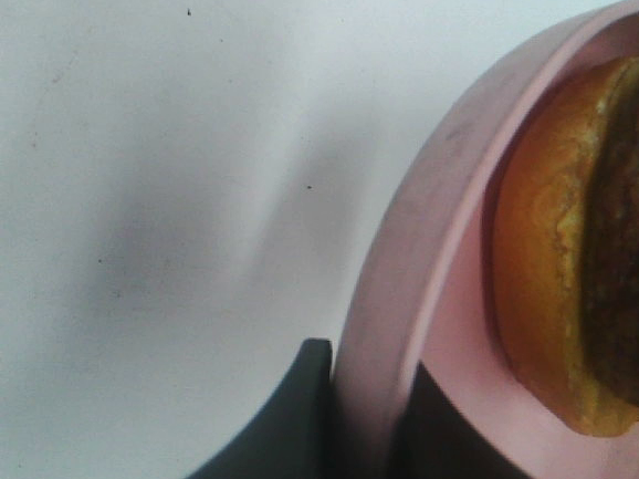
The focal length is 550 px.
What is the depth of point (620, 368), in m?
0.121
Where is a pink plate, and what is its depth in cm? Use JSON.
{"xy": [421, 299], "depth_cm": 8.2}
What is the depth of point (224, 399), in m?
0.215
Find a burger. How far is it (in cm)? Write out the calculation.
Pixel: (600, 278)
Edge pixels: (599, 65), (599, 435)
Span in pixels = 435 - 65 = 370 px
Actual span ≈ 8.7 cm
Distance = focal length × actual span / span in pixels = 550 × 8.7 / 370 = 12.9 cm
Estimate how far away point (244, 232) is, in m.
0.219
